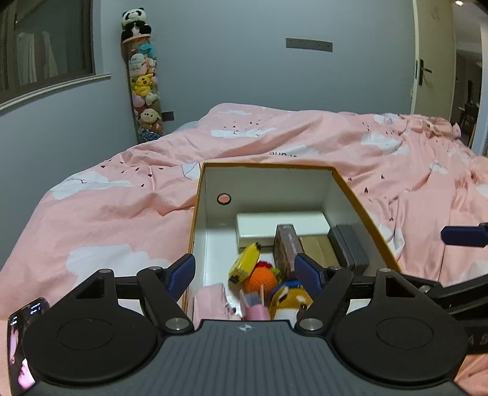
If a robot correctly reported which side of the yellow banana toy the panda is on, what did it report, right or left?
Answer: Left
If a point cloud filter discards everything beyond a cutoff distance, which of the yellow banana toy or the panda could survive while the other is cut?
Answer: The yellow banana toy
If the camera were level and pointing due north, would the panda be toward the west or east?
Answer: West
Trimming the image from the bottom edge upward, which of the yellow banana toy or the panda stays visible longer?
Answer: The panda
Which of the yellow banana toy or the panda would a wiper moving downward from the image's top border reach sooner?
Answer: The panda
